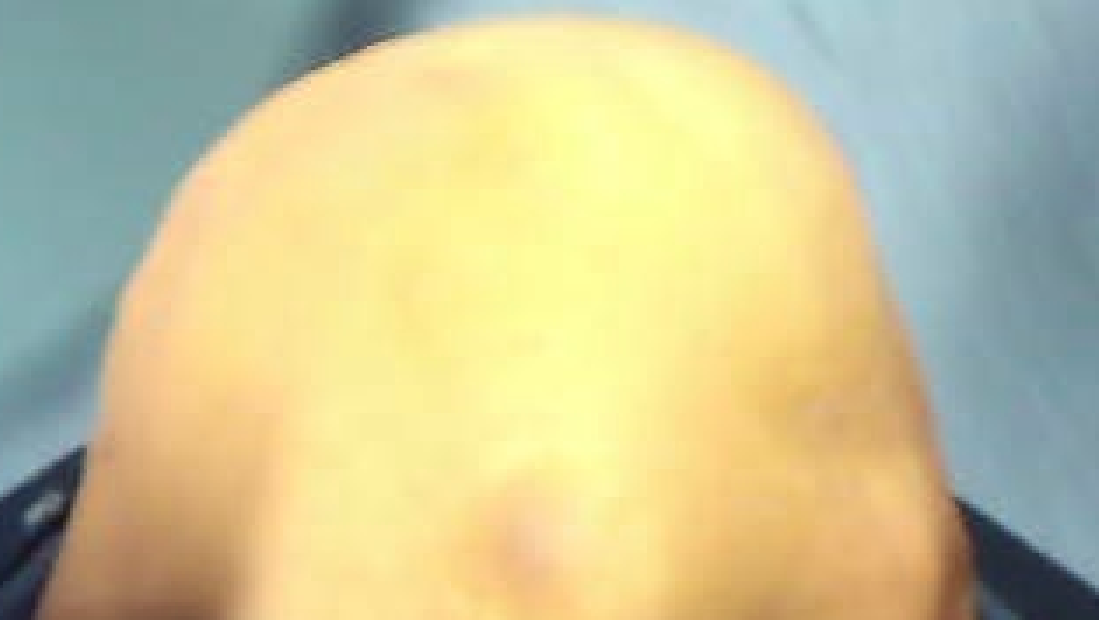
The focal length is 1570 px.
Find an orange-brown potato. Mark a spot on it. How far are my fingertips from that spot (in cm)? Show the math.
Where the fingertips would meet: at (477, 489), depth ≈ 13.4 cm
Orange-brown potato: at (516, 541), depth ≈ 7.7 cm
Forward = object depth - fingertip depth = 7.7 - 13.4 = -5.7 cm
Right of the fingertips ≈ 0.2 cm
Down from the fingertips ≈ -0.8 cm
Total distance = √(forward² + right² + down²) = √((-5.7)² + 0.2² + (-0.8)²) = 5.8 cm
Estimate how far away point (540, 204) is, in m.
0.09
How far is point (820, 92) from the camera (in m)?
0.32
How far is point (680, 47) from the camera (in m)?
0.10
